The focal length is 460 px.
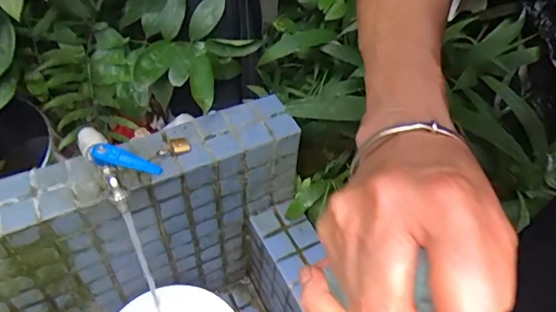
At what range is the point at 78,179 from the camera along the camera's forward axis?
0.645m

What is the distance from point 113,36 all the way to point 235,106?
0.824 ft

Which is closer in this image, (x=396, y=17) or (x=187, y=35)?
(x=396, y=17)

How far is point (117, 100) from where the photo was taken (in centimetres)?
78.5

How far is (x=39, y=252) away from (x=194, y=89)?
31.8cm

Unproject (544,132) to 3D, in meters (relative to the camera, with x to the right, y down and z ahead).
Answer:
(0.457, -0.041, 0.799)

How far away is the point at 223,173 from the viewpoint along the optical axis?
70.9 cm

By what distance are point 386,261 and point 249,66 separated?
2.166 feet

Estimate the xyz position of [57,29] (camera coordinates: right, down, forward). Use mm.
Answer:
(-387, -223, 804)

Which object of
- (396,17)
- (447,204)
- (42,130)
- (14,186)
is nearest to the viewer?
(447,204)

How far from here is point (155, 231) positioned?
0.737 metres

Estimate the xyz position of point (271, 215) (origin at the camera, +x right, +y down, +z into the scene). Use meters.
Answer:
(-0.012, 0.110, 0.839)

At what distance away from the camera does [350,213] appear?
191 mm

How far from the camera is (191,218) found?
75.9cm

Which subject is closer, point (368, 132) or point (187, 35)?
point (368, 132)

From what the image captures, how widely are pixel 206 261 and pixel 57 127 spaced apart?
1.206 feet

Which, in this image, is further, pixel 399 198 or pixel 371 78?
pixel 371 78

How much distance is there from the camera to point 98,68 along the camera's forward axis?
0.785 m

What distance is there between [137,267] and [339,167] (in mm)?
427

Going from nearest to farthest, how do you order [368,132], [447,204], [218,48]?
[447,204], [368,132], [218,48]

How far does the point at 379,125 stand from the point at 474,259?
112 millimetres

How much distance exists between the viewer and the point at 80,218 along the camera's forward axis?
2.058 feet

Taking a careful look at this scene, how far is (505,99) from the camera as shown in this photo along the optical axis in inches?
32.07
